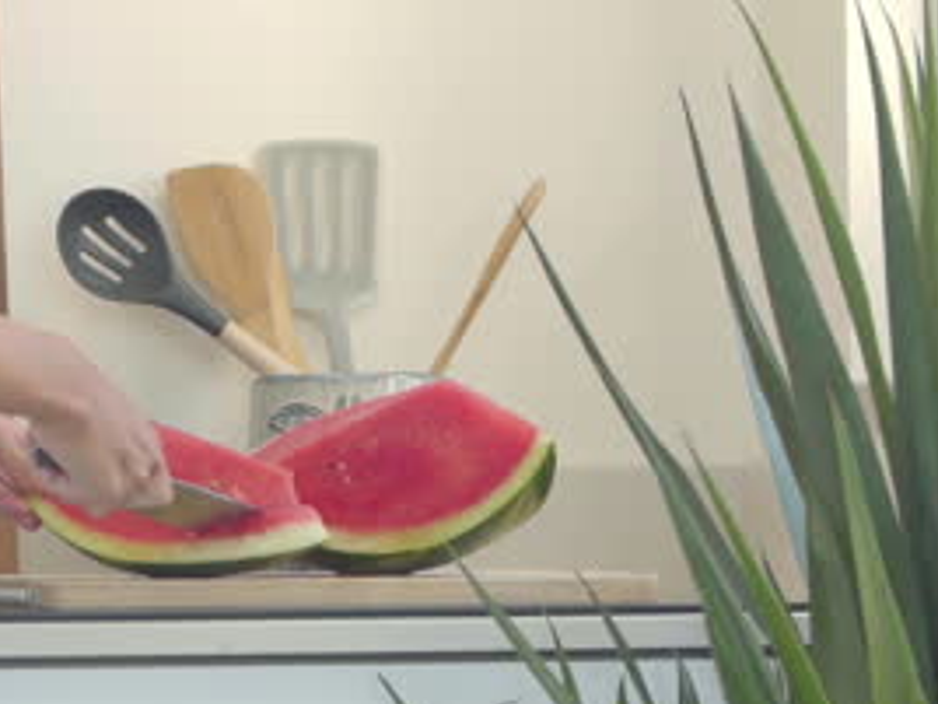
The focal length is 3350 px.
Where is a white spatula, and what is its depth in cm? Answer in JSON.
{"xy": [327, 229], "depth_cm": 284.0}
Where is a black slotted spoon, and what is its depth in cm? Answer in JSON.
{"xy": [145, 271], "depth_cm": 274.3}
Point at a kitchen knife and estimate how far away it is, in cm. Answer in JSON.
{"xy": [180, 506], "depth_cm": 228.3}
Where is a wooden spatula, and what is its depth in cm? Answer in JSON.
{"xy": [236, 250], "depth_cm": 279.4}
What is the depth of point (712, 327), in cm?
294.3
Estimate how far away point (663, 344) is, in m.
2.96
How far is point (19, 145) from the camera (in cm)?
281.0
